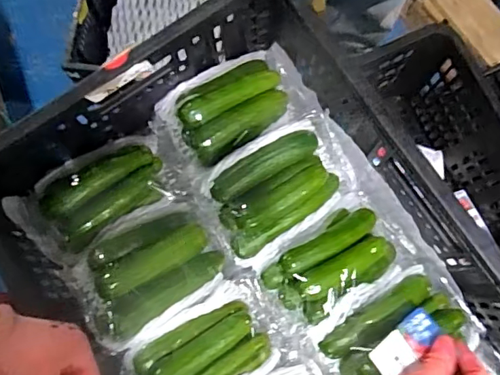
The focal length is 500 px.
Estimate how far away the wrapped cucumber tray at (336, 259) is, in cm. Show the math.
Edge pixels: (268, 289), (370, 210)
Actual span ≈ 14.7 cm
Span in pixels = √((370 - 268)² + (289 - 210)²) = 129 px
Distance = focal length × actual span / span in pixels = 500 × 14.7 / 129 = 57.0 cm
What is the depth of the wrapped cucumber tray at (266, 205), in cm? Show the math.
Edge pixels: (222, 224), (337, 174)
Actual span ≈ 14.9 cm
Span in pixels = √((337 - 222)² + (224 - 174)²) = 125 px
Distance = focal length × actual span / span in pixels = 500 × 14.9 / 125 = 59.6 cm
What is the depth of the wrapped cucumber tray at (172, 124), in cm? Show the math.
Edge pixels: (156, 133), (302, 77)
Actual span ≈ 19.0 cm
Span in pixels = √((302 - 156)² + (133 - 77)²) = 156 px
Distance = focal length × actual span / span in pixels = 500 × 19.0 / 156 = 60.9 cm
